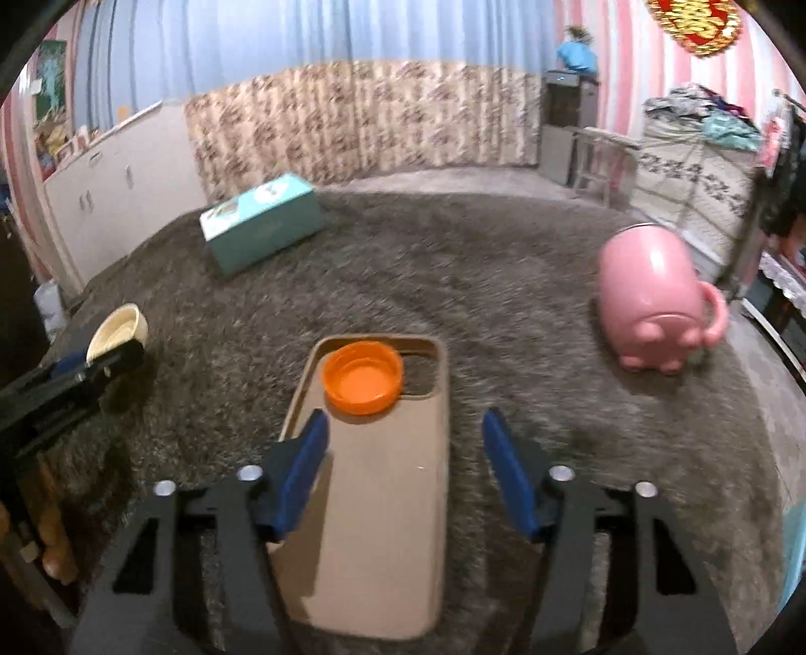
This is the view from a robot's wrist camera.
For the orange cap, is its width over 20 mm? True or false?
true
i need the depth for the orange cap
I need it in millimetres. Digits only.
157
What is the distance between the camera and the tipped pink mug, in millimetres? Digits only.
125
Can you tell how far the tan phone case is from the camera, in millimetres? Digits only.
116
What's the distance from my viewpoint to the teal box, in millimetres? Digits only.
240
